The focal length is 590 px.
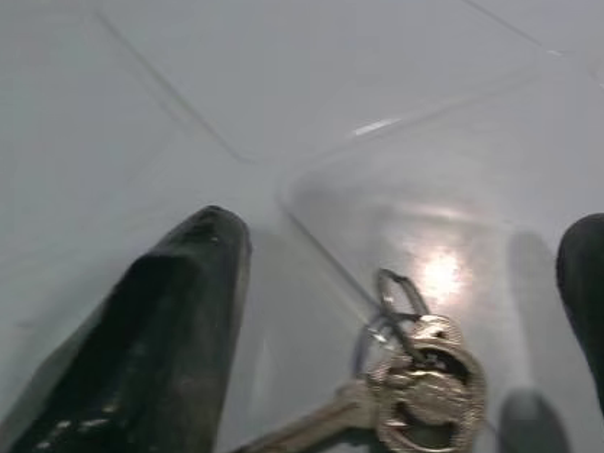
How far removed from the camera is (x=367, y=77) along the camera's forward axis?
0.171 metres

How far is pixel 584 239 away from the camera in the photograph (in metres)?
0.096

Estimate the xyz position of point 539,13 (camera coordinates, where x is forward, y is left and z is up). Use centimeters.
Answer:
(19.3, -8.2, 7.3)

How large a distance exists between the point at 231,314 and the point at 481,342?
0.051 metres

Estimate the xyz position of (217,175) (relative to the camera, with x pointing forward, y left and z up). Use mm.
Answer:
(146, 20, 13)

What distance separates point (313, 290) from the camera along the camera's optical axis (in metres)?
0.123

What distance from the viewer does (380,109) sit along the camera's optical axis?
0.161 metres

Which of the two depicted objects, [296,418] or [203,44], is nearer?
[296,418]

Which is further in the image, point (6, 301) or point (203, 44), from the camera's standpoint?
point (203, 44)

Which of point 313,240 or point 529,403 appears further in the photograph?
point 313,240

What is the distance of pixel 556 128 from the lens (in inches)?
6.07

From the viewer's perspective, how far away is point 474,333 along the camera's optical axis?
0.114 metres

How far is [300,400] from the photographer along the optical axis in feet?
0.352

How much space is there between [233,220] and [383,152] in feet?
0.203

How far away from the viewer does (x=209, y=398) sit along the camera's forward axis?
8.1 centimetres

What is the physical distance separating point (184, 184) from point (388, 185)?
0.049 metres

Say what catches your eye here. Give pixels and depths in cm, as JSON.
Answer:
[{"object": "keys", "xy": [400, 407], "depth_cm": 10.3}]

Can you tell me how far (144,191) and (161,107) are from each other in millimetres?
32
